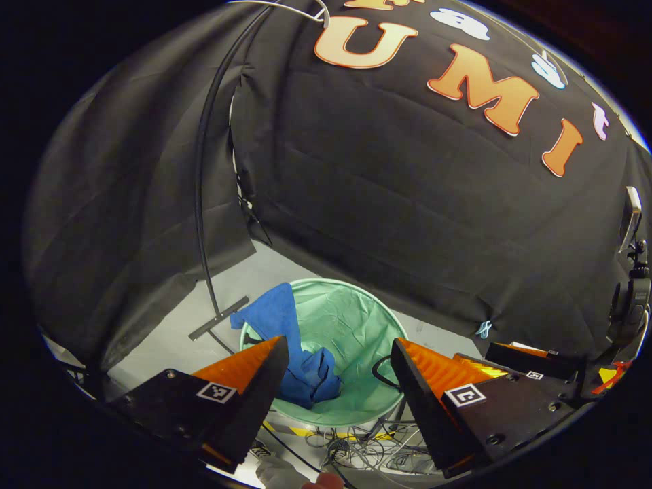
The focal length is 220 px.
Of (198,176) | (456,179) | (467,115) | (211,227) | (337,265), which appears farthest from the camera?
(337,265)

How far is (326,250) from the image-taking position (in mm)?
1067

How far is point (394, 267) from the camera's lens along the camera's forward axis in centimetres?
98.0

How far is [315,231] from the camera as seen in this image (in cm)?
101.2

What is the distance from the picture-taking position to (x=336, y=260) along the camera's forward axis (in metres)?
1.09

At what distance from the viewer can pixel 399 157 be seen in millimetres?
656

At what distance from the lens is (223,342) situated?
0.78 meters

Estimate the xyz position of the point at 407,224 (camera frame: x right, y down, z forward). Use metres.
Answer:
(0.324, -0.092, 0.815)

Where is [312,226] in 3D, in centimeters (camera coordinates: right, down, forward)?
(-6.5, -9.4, 99.7)

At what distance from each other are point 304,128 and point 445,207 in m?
0.62

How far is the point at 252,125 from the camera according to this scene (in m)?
0.71

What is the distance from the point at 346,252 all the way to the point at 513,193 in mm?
799

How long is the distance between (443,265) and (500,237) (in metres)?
0.30

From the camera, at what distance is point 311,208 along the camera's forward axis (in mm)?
933

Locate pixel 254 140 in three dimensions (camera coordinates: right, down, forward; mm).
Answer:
(-305, -487, 769)

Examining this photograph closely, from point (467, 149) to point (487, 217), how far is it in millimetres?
315

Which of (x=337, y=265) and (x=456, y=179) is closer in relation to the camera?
(x=456, y=179)

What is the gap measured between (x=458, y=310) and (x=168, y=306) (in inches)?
60.73

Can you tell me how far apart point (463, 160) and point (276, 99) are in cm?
72.6

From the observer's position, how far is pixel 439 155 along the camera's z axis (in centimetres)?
59.7

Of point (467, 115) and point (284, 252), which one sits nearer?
point (467, 115)

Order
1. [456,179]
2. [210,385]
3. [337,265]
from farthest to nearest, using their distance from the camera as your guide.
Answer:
1. [337,265]
2. [456,179]
3. [210,385]

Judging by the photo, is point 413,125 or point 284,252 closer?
point 413,125
